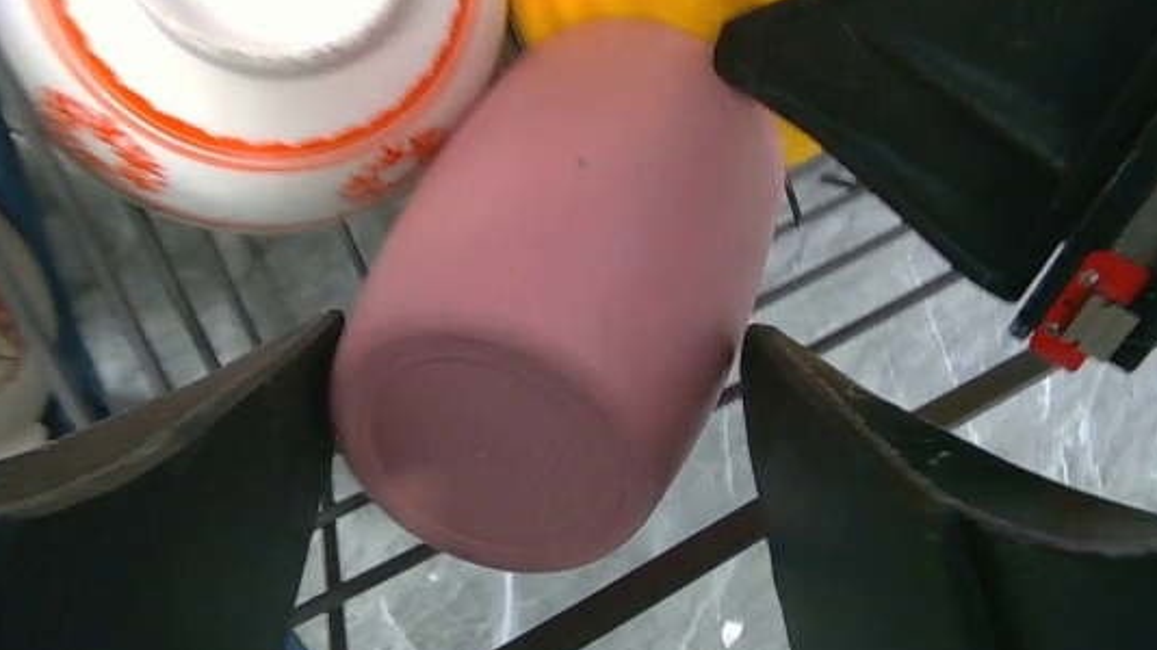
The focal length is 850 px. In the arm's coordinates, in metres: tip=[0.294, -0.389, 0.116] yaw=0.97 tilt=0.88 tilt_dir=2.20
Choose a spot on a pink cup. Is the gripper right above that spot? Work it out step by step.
Pink cup: pixel (560, 295)
Going straight down, the gripper lands at: (542, 337)
Offset right in the image: about -0.005 m, ignoring height (the point only appears right of the landing spot because of the viewpoint)
Offset up in the image: about 0.011 m
Image right, in the arm's axes = (cos(yaw), sin(yaw)) = (cos(0.97), sin(0.97)) = (0.565, 0.825)
Image up, in the arm's axes = (-sin(yaw), cos(yaw)) = (-0.825, 0.565)
Move = offset right * image right + offset up * image up = -0.005 * (0.565, 0.825) + 0.011 * (-0.825, 0.565) = (-0.012, 0.002) m
New position = tip + move = (0.294, -0.389) + (-0.012, 0.002) = (0.282, -0.387) m
Distance to move = sqrt((-0.012)^2 + 0.002^2) = 0.012 m
Lined up (within 0.02 m)? 0.012 < 0.02, so yes
